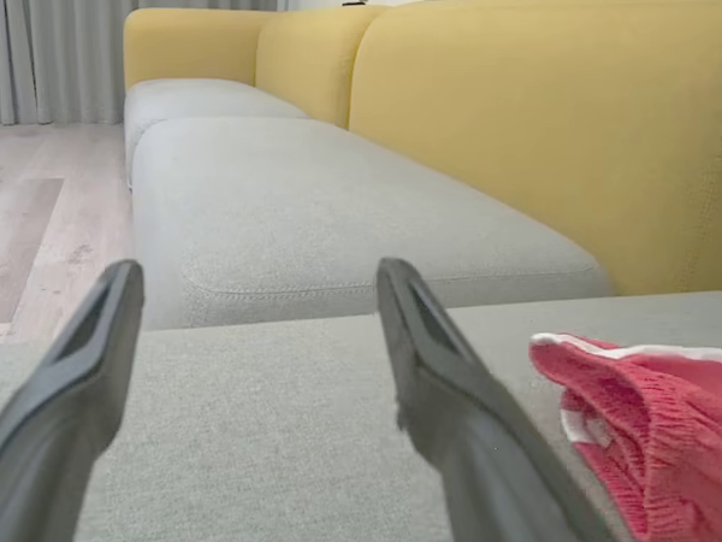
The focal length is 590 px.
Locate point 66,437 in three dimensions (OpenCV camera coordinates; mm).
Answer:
(-34, 20, 65)

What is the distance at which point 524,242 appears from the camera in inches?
31.15

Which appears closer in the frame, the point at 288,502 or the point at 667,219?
the point at 288,502

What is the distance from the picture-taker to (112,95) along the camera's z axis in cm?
333.0

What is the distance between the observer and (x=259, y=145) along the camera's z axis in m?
1.151

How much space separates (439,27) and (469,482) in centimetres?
131.4

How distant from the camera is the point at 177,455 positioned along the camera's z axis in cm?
30.0

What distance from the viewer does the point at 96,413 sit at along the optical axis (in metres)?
0.072

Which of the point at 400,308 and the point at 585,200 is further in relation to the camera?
the point at 585,200

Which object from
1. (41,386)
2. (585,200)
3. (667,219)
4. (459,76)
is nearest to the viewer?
(41,386)

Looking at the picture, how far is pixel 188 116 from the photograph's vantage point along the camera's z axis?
1545 mm

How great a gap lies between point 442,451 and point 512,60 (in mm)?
1045

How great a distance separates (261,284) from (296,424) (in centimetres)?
30.4

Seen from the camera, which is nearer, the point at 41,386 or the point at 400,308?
the point at 41,386

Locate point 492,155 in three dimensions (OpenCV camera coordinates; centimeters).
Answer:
(22.8, -20.5, 108.1)

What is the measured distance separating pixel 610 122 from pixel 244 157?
23.14 inches

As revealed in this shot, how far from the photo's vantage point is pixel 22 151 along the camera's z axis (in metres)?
2.535

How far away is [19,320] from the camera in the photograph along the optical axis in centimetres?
116.2

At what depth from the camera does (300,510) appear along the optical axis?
27.8 cm

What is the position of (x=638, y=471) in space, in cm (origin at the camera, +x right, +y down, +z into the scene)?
(12.8, 9.3, 30.2)

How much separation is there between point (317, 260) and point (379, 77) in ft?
3.199

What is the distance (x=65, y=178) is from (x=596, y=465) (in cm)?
228.5

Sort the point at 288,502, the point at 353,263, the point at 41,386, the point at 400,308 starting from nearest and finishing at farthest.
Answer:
the point at 41,386 < the point at 400,308 < the point at 288,502 < the point at 353,263
